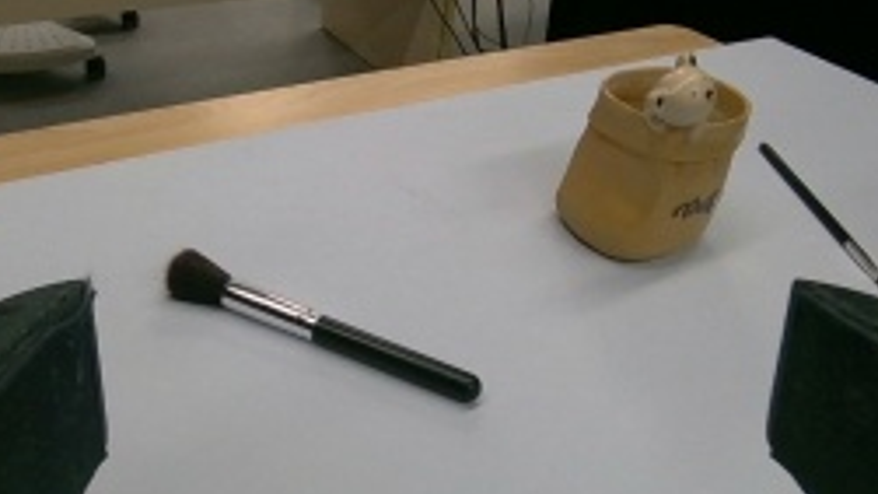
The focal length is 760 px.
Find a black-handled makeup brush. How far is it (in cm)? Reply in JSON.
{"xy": [201, 282], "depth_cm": 33.9}
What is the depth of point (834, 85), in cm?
60.5
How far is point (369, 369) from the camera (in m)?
0.320
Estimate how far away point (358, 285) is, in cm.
36.4
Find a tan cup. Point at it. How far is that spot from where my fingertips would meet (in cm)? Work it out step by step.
Where the fingertips would meet: pixel (422, 318), depth: about 11.4 cm
Tan cup: pixel (648, 173), depth: about 36.4 cm
Forward = object depth - fingertip depth = 36.4 - 11.4 = 25.0 cm
Right of the fingertips: about 13.0 cm
Down from the fingertips: about -5.3 cm
Total distance = sqrt(forward^2 + right^2 + down^2) = sqrt(25.0^2 + 13.0^2 + (-5.3)^2) = 28.7 cm
